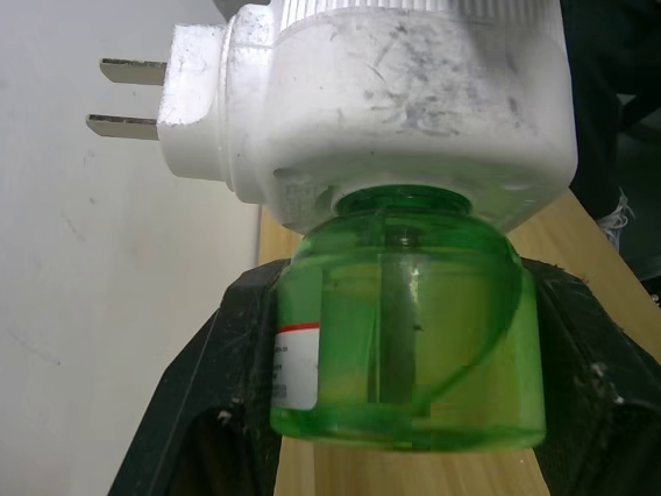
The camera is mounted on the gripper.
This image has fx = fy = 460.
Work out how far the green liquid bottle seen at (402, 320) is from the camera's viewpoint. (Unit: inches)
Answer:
2.4in.
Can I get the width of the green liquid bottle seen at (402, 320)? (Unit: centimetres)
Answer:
3.9cm.
